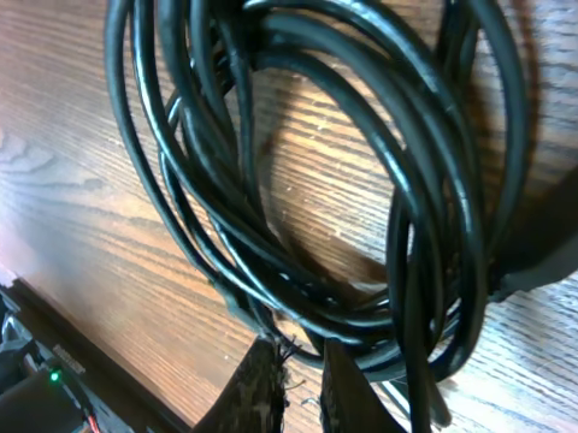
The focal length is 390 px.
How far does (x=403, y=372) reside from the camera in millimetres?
103

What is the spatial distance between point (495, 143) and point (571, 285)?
3.9 cm

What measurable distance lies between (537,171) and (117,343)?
0.335m

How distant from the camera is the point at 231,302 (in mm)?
149

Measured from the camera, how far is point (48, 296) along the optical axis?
40.4 cm

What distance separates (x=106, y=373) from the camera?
0.351 metres

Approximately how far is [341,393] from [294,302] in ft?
0.189

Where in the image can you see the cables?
(432, 170)

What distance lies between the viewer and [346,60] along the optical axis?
80 mm

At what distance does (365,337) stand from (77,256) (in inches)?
10.16

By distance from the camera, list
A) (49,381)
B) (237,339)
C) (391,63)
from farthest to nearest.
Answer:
1. (49,381)
2. (237,339)
3. (391,63)

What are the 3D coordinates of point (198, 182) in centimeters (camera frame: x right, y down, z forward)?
(-2.6, -1.0, 11.4)

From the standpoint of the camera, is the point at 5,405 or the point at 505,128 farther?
the point at 5,405

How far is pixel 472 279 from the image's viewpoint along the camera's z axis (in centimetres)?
7.9

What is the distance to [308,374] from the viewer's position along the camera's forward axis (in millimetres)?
174

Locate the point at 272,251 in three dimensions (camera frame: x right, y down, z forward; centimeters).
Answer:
(-0.5, 1.1, 12.3)

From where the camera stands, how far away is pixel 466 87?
84mm

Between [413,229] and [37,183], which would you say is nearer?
[413,229]
